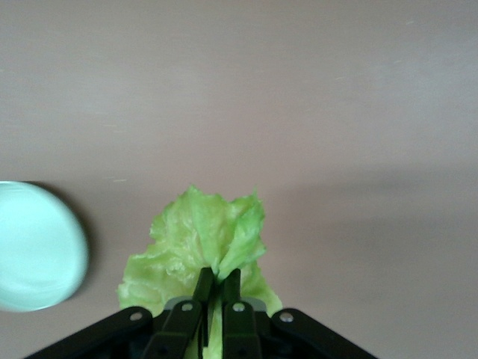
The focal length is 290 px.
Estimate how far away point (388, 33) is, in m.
0.356
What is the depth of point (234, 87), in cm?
37.9
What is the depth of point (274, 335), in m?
0.107
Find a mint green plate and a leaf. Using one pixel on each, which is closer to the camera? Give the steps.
Mint green plate: at (36, 247), depth ≈ 43.6 cm
Leaf: at (199, 250), depth ≈ 16.7 cm
Comparison: 16.7 < 43.6
Answer: leaf
